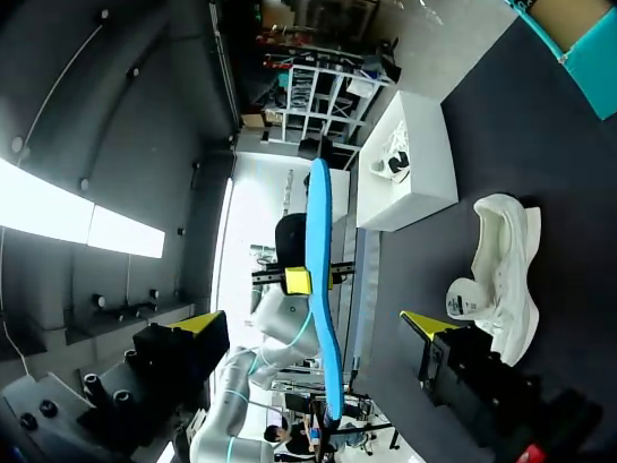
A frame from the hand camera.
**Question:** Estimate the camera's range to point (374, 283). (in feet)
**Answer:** 3.2 feet

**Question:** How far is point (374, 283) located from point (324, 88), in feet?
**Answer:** 12.7 feet

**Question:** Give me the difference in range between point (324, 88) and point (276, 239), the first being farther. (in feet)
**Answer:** 11.0 feet

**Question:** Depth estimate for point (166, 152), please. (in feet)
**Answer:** 11.1 feet

